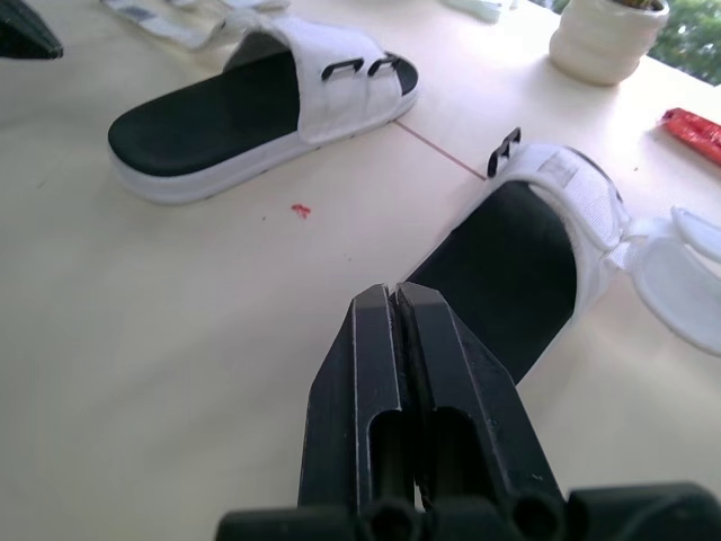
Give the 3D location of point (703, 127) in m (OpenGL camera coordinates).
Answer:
(0.303, 0.128, -0.384)

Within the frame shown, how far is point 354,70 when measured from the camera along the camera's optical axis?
0.287m

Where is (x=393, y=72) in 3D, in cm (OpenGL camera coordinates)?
(2.4, 14.6, -32.0)

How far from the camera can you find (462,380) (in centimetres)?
6.4

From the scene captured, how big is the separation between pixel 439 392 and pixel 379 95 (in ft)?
0.940

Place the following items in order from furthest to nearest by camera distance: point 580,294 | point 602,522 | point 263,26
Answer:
point 263,26 → point 580,294 → point 602,522

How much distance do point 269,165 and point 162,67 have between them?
0.492ft

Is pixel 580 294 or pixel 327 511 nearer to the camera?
pixel 327 511

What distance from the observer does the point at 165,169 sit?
247 millimetres

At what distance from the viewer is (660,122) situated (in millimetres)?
427

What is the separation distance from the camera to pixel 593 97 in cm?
44.1

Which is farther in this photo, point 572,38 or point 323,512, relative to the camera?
point 572,38

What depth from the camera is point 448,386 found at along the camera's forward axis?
0.063m

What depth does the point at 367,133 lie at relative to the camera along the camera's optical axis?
1.080ft

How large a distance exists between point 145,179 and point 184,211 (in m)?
0.026

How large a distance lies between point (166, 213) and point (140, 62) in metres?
0.173

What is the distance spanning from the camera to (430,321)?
7.4 cm

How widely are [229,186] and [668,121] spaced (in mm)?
396

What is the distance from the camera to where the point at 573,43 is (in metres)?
0.443

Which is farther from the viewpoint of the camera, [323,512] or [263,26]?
[263,26]

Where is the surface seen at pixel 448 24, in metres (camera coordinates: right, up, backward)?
(0.098, 0.278, -0.489)

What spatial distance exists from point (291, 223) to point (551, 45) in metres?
0.386

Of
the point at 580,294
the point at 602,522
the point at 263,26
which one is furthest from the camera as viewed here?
the point at 263,26
